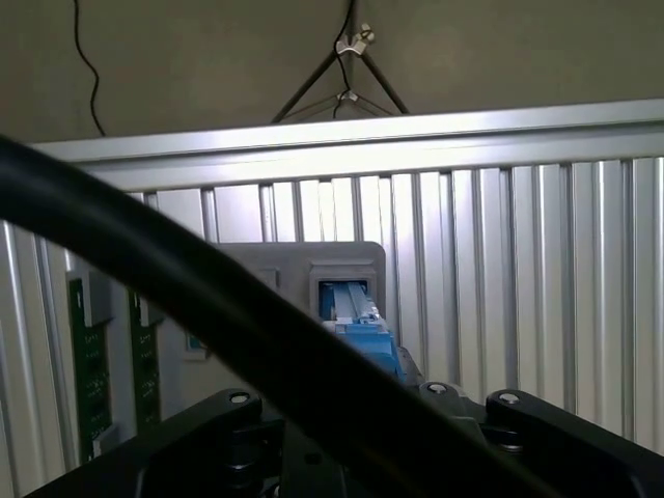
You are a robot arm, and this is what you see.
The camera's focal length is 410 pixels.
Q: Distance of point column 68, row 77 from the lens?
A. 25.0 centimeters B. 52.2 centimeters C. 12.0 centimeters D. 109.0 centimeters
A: D.
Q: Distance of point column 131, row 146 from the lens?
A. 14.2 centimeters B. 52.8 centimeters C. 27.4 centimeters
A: C.
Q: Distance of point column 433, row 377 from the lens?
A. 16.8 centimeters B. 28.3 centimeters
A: B.
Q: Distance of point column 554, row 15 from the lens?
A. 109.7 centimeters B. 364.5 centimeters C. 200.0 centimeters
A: A.
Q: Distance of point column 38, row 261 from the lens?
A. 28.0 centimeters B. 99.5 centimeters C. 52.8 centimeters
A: A.
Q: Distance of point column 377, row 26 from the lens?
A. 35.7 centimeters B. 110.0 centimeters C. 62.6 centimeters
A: B.
